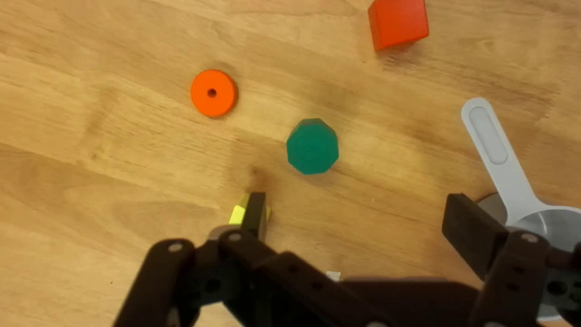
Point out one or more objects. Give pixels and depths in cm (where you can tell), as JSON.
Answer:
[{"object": "cup", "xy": [556, 224], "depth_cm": 25.7}, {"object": "green cylinder", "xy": [312, 147], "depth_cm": 23.7}, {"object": "yellow cube", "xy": [236, 215]}]

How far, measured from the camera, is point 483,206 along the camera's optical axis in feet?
0.890

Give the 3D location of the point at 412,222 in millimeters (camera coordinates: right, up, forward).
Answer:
(104, -50, 288)

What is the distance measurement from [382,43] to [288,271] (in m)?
0.193

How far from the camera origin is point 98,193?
300 mm

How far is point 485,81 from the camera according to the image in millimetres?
259

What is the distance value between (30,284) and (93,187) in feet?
0.420

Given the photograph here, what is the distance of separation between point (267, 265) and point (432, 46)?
0.233 m

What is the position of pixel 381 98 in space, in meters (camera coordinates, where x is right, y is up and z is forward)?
(0.072, 0.053, 0.267)

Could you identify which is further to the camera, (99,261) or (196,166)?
(99,261)

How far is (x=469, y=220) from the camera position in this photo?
0.137 metres

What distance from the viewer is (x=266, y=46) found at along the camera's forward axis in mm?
264

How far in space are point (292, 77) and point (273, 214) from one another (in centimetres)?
11.8

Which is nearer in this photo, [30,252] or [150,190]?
[150,190]

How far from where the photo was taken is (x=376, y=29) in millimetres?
235

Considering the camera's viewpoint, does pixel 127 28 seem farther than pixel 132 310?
Yes

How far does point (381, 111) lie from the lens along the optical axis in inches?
10.60

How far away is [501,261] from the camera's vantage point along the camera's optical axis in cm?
9.4
